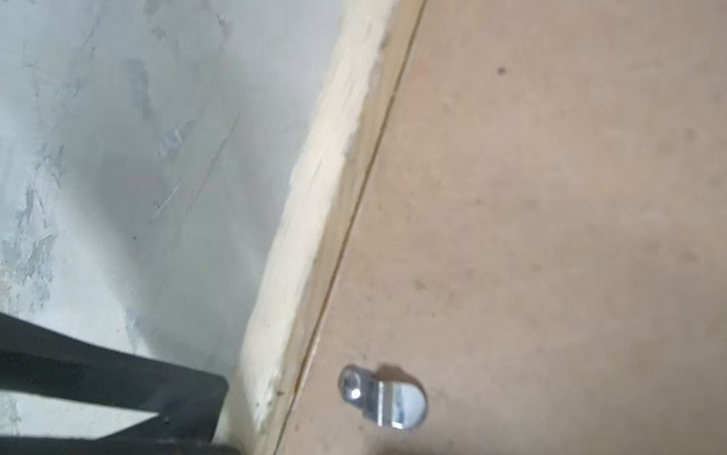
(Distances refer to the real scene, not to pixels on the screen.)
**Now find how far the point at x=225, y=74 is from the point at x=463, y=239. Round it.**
The distance is about 11 cm.

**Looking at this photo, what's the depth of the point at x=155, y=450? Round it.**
About 10 cm from the camera.

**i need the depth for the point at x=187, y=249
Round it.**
About 17 cm.

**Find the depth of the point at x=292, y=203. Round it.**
11 cm from the camera.

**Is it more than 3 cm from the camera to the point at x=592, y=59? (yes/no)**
Yes.

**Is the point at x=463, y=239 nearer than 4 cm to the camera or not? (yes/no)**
No.

